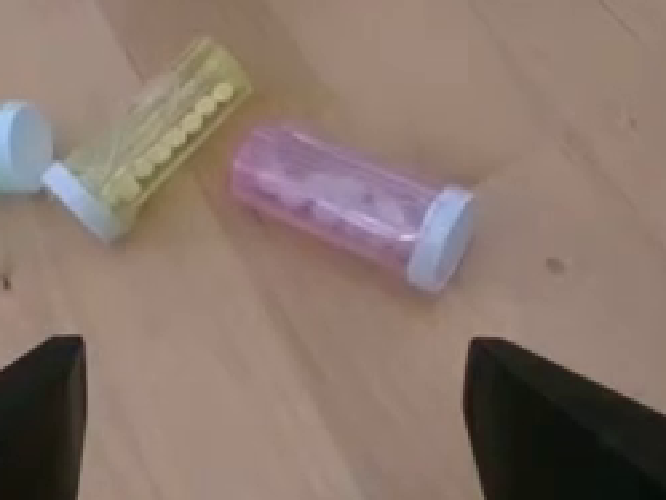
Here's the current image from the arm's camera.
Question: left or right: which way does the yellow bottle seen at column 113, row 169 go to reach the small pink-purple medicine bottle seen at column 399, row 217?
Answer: right

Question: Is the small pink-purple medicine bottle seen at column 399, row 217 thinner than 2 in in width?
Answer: yep

